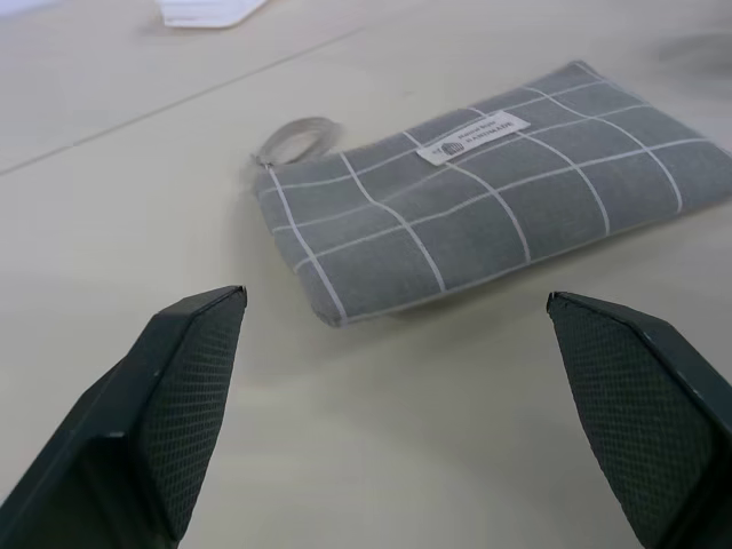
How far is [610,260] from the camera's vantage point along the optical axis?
0.590 feet

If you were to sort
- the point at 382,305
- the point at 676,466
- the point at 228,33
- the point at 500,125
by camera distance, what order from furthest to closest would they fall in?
1. the point at 228,33
2. the point at 500,125
3. the point at 382,305
4. the point at 676,466

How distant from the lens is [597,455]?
8.3cm

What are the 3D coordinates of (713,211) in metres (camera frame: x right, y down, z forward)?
(0.149, -0.028, 0.191)

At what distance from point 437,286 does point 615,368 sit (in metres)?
0.080

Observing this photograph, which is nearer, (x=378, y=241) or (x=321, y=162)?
(x=378, y=241)

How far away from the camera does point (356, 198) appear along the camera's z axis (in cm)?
20.4

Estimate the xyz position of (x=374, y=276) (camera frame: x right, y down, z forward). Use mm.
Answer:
(3, 0, 156)

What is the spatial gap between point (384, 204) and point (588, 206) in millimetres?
79

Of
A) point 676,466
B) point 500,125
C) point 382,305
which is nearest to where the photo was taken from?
point 676,466

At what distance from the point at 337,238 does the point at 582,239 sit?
0.092m

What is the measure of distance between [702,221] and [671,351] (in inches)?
6.24

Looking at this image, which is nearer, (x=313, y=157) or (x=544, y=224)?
(x=544, y=224)

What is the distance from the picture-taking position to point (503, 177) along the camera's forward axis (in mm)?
177

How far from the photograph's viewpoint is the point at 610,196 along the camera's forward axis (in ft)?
0.560

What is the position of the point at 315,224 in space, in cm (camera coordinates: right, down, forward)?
(-2.1, -2.1, 18.7)

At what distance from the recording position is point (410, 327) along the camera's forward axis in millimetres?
171

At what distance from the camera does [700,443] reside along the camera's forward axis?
58 mm

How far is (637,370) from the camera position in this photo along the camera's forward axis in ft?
0.231

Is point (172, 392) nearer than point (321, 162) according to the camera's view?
Yes

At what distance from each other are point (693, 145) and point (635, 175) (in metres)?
0.038

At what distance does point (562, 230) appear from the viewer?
16.6cm

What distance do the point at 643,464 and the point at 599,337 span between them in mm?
22
